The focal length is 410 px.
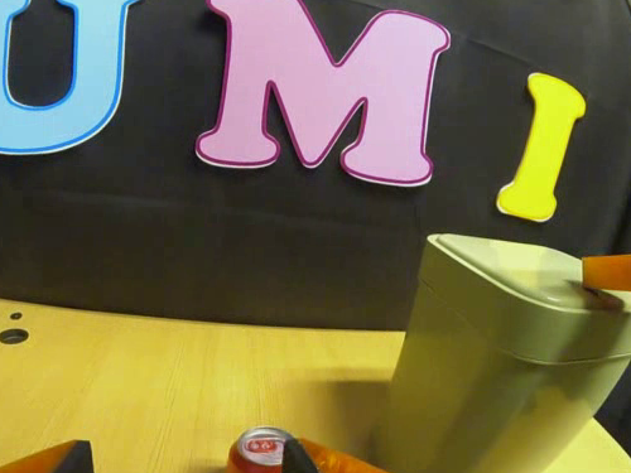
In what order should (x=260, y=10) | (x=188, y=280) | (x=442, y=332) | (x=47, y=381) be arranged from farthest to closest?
(x=188, y=280)
(x=260, y=10)
(x=47, y=381)
(x=442, y=332)

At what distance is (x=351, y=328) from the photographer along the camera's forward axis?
29.83 inches

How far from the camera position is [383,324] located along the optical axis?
0.756 metres

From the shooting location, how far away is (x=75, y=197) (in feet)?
1.715

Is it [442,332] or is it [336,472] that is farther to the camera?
[442,332]

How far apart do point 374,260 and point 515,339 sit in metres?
0.446

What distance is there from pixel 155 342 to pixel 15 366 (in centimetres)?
23.3

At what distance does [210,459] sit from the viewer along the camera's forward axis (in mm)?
378

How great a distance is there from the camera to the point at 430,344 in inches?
14.29

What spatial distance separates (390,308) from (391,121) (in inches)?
14.68

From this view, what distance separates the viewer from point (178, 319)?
68.1 cm

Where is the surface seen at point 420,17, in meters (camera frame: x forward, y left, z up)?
(0.535, -0.196, 0.381)

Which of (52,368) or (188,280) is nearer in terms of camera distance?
(52,368)

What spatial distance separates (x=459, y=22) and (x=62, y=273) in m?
0.825

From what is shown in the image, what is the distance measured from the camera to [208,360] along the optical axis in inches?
22.99

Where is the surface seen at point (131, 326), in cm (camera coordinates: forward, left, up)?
(63.3, 31.4, -17.8)

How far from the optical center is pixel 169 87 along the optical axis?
19.53 inches

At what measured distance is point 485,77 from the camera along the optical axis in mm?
591

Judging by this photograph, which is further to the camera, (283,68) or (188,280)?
(188,280)

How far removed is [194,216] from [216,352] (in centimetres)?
25.0

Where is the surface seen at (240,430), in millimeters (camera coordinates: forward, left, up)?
(441, 78, -272)

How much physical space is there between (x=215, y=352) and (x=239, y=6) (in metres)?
0.597

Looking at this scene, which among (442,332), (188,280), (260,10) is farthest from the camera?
(188,280)
